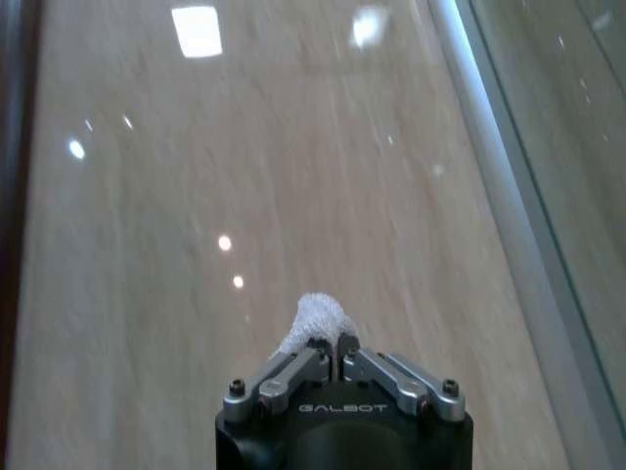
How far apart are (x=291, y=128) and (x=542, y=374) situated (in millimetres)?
341

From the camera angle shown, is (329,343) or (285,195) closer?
(329,343)

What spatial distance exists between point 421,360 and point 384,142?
195 mm

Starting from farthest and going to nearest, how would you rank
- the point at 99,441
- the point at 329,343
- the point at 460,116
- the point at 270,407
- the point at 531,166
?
1. the point at 460,116
2. the point at 531,166
3. the point at 99,441
4. the point at 329,343
5. the point at 270,407

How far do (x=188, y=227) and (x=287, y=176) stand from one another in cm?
11.3

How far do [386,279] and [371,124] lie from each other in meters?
0.149

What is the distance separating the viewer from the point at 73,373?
0.907ft

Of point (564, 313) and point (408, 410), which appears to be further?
point (564, 313)

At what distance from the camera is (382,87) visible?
410 millimetres

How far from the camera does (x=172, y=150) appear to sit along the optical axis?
1.140ft

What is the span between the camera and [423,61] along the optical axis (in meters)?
0.432

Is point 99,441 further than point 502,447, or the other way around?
point 502,447

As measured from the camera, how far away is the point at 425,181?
0.379m

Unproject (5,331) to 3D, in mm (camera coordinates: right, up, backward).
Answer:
(-267, -58, -270)

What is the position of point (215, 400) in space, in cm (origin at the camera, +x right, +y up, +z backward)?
(-9.1, -10.8, -28.5)

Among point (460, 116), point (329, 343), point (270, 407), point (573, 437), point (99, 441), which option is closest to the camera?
point (270, 407)

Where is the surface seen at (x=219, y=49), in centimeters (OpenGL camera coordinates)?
(-12.1, 18.1, -39.4)

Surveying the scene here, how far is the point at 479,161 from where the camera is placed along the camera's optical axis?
15.47 inches

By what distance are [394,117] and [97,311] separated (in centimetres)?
36.3

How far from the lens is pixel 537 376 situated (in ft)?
1.081

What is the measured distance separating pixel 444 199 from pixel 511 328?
0.422 ft

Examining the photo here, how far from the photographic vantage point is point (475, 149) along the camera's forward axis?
0.398m

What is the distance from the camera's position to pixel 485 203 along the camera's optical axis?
38.1cm
